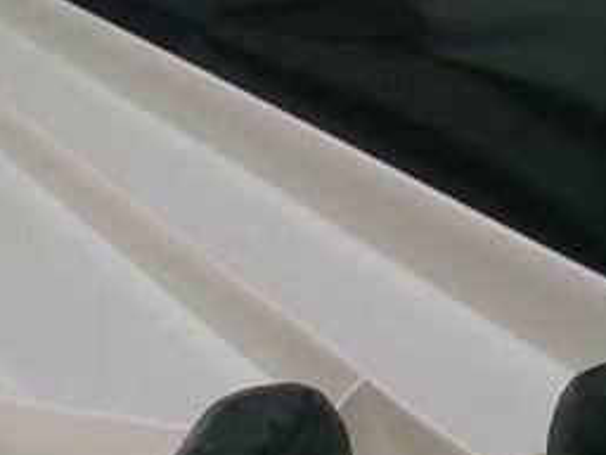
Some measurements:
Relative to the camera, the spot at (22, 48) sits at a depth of 42.9 cm.
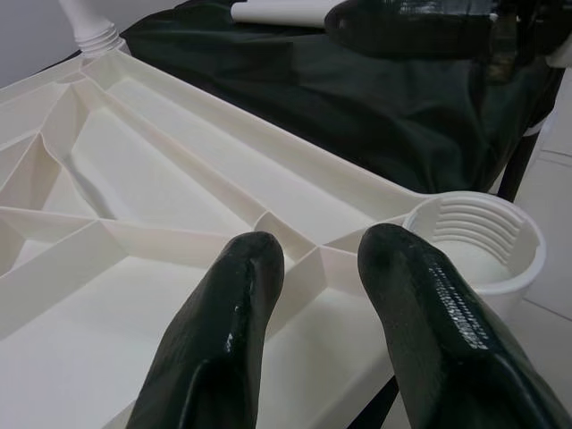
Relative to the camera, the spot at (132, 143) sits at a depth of 31.0 cm.
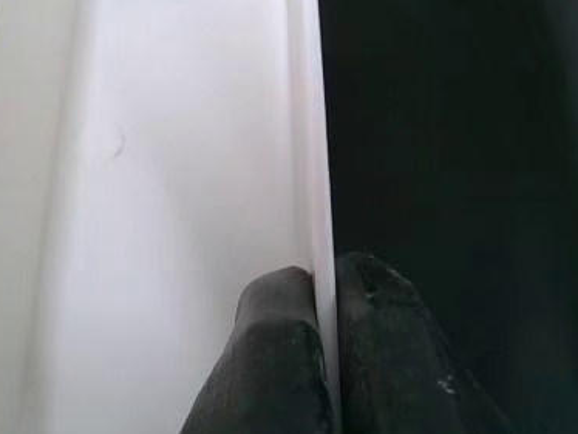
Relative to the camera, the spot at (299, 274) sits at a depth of 8.3 cm.
